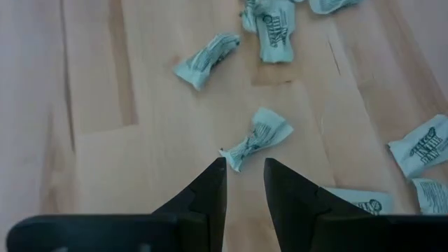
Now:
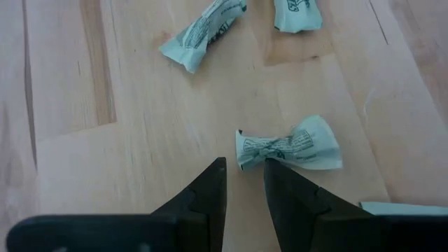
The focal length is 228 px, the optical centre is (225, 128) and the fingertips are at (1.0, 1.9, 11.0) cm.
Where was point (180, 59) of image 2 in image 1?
[189, 79]
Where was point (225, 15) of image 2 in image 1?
[224, 47]
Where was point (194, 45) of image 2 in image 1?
[200, 69]
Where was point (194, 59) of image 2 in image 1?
[200, 80]
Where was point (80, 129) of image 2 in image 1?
[110, 128]
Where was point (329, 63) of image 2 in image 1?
[298, 86]
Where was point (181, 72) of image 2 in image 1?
[190, 89]
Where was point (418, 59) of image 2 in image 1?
[360, 87]
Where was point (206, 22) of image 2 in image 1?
[210, 52]
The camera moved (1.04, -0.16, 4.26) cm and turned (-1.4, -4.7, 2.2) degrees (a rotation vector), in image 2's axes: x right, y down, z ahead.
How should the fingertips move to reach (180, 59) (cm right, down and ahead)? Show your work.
In image 1: (189, 79)
Lens distortion: small
Corrected for the turn = (189, 79) rotated by (1.4, 4.7, -2.2) degrees = (206, 75)
Disparity in x = 206 - 180 = 26 px
Pixels from centre = 206 - 225 = -19 px
Depth = (focal length * move right - pixels from centre * move ahead) / disparity = (228 * 1.04 - (-19) * 4.26) / 26 = (237.12 - (-80.94)) / 26 = 318.06 / 26 = 12.2 cm
Right of the camera = (x - centre x) * depth / focal length = (180 - 225) * 12.2 / 228 = -2.4 cm
Down from the camera = (y - centre y) * depth / focal length = (59 - 128) * 12.2 / 228 = -3.7 cm
From the fingertips = (right, down, depth) - fingertips = (-2.4, -3.7, 12.2) - (1.0, 1.9, 11.0) = (-3.4, -5.6, 1.2) cm
Would the fingertips close on that exact spot? no
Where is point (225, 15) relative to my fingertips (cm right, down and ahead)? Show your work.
In image 1: (224, 47)
Lens distortion: small
Corrected for the turn = (224, 47) rotated by (1.4, 4.7, -2.2) degrees = (240, 40)
Disparity in y = 40 - 15 = 25 px
Pixels from centre = 40 - 128 = -88 px
Depth = (focal length * move down - pixels from centre * move ahead) / disparity = (228 * (-0.16) - (-88) * 4.26) / 25 = (-36.48 - (-374.88)) / 25 = 338.4 / 25 = 13.5 cm
Right of the camera = (x - centre x) * depth / focal length = (225 - 225) * 13.5 / 228 = 0.0 cm
Down from the camera = (y - centre y) * depth / focal length = (15 - 128) * 13.5 / 228 = -6.7 cm
From the fingertips = (right, down, depth) - fingertips = (0.0, -6.7, 13.5) - (1.0, 1.9, 11.0) = (-1.0, -8.6, 2.5) cm
Would the fingertips close on that exact spot? no
